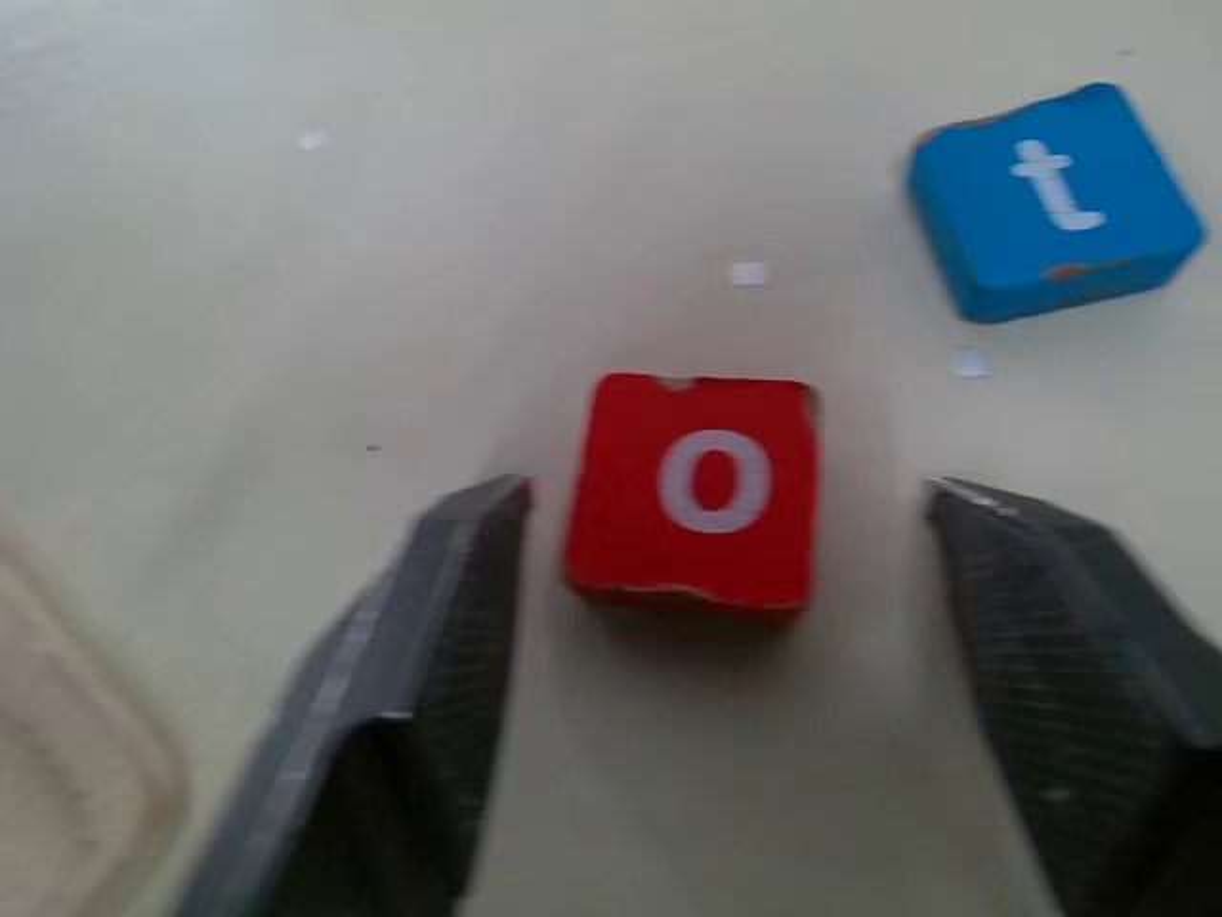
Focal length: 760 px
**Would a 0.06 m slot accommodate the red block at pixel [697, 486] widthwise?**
Yes.

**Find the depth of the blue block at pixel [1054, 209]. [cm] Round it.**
11 cm.

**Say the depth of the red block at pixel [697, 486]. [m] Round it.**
0.09 m.

